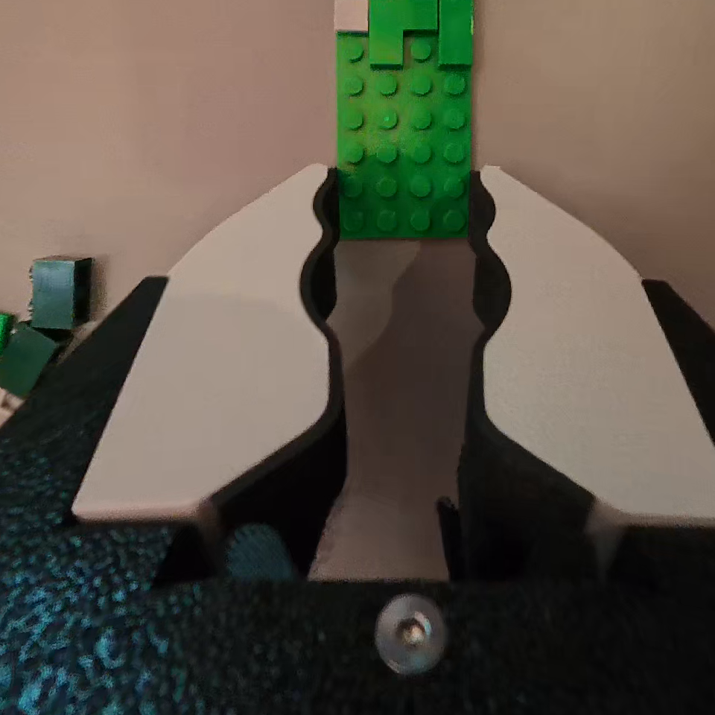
Point (698, 403) and point (205, 175): which of them is farther from the lens? -> point (205, 175)
Say how far point (139, 154) is from the long green plate seen at (405, 120). -> ~6.5 cm
How far back from the lens is the long green plate seen at (405, 120)? -> ~13.2 cm
